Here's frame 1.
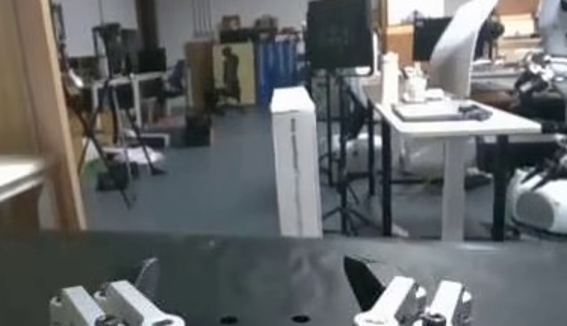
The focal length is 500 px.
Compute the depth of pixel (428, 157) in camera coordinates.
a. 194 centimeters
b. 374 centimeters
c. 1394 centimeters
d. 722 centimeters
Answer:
b
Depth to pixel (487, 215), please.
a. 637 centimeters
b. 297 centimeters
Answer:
b
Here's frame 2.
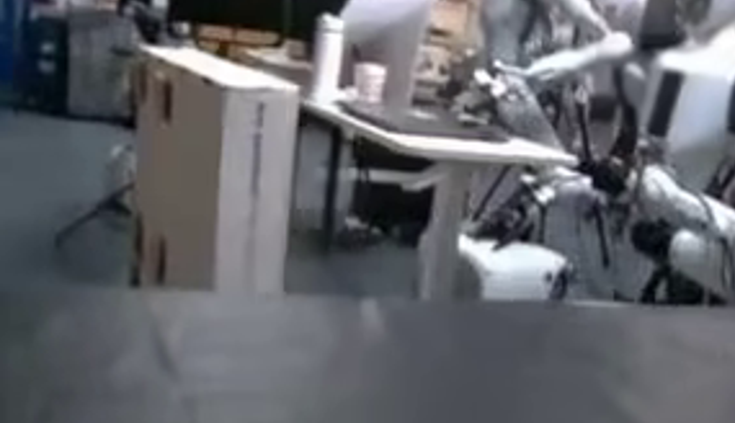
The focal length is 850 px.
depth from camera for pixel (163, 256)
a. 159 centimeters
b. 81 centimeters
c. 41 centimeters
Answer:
a
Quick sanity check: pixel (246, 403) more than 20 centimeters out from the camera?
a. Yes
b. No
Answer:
a
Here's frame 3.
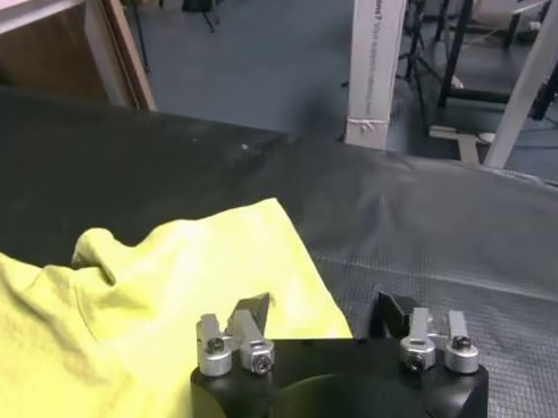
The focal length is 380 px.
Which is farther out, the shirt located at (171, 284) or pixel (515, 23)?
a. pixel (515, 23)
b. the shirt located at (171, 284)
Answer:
a
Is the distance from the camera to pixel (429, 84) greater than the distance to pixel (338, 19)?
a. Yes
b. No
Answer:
b
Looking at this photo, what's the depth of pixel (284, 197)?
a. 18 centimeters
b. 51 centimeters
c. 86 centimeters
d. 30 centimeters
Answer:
d
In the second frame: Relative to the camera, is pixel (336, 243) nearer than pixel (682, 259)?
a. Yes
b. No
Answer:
b
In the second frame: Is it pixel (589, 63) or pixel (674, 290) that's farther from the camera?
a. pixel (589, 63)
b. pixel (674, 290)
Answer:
a
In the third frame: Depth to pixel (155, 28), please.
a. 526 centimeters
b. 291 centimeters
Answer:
b
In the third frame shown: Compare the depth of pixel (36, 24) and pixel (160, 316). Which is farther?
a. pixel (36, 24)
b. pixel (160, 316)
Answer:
a
